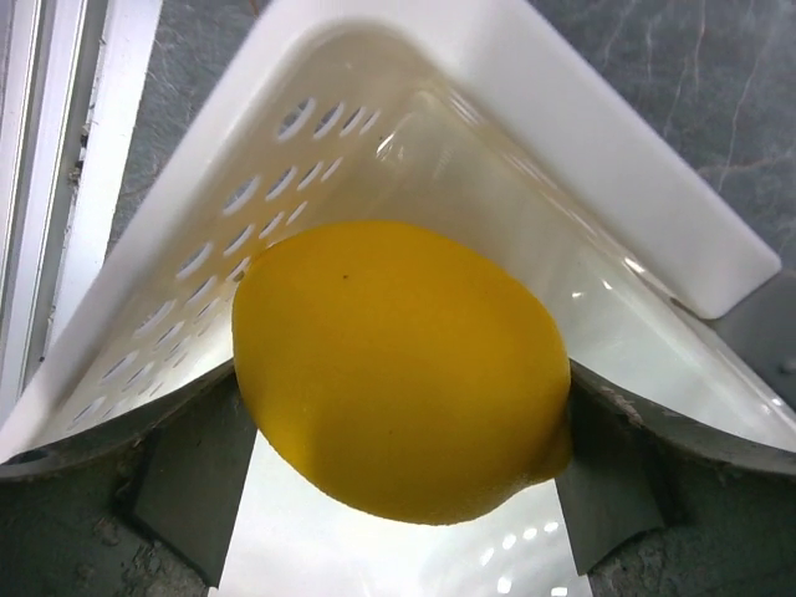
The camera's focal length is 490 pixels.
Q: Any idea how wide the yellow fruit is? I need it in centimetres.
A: 7.6 cm.
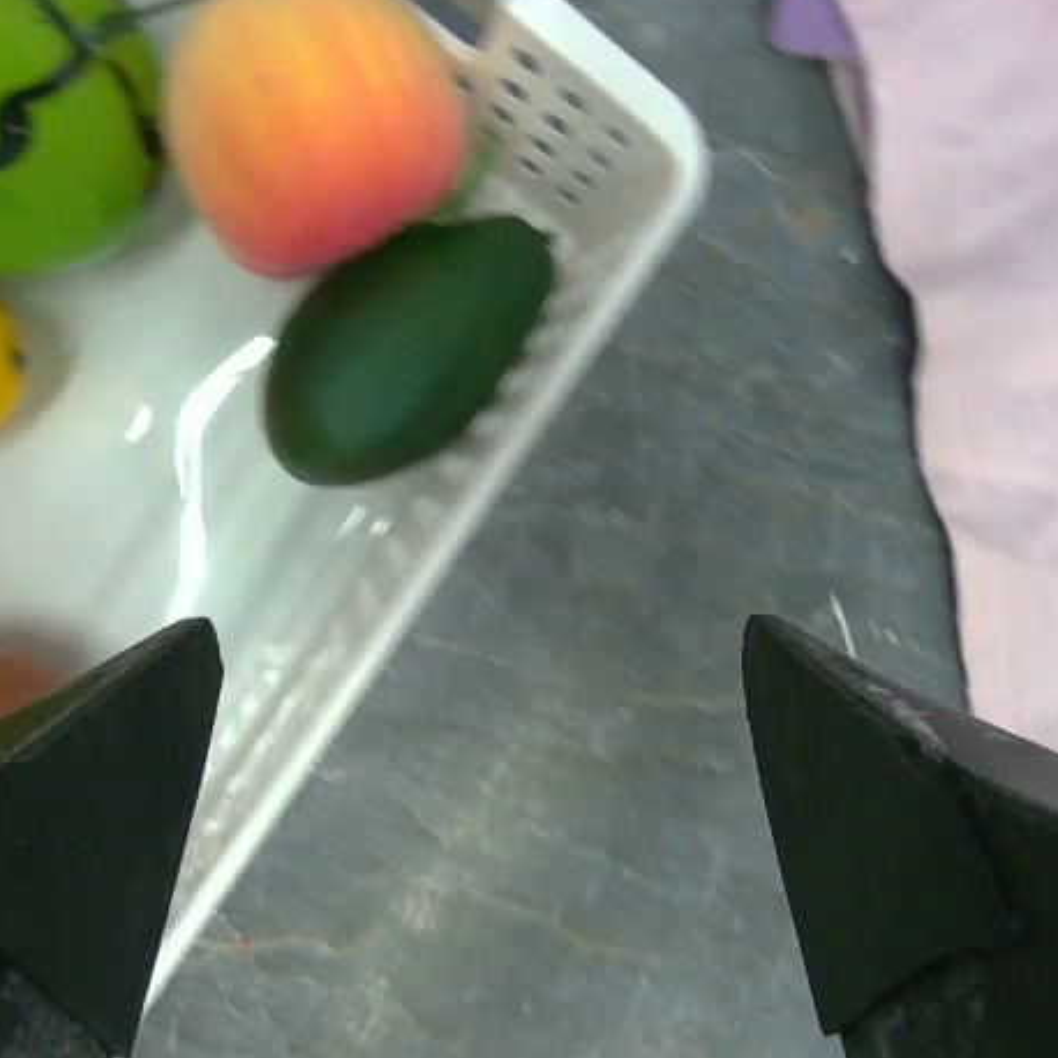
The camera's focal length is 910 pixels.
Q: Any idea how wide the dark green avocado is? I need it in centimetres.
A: 5.4 cm.
